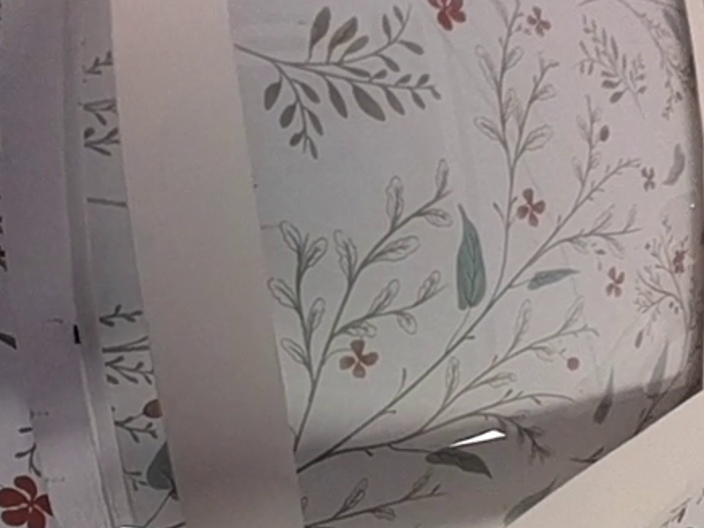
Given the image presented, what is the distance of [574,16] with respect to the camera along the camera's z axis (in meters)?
0.21

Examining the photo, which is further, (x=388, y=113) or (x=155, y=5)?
(x=388, y=113)

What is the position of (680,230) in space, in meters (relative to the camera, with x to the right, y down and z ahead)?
(0.168, -0.019, 0.249)

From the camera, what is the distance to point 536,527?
0.674 feet

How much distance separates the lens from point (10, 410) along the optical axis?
12.4 centimetres

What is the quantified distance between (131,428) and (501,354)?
0.425 feet

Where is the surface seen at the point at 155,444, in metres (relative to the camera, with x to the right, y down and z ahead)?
(-0.055, 0.051, 0.142)

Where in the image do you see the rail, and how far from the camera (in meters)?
(201, 275), 0.080 meters

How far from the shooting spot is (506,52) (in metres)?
0.19

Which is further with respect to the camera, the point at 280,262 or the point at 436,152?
the point at 436,152

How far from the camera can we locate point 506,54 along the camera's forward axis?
190 mm

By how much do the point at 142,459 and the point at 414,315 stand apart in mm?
95

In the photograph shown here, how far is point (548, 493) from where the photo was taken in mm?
215

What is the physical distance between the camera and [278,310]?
0.16m

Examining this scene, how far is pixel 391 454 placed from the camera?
0.581ft

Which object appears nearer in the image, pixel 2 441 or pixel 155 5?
pixel 155 5

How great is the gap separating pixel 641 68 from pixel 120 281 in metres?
0.24

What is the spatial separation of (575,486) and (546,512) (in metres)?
0.02
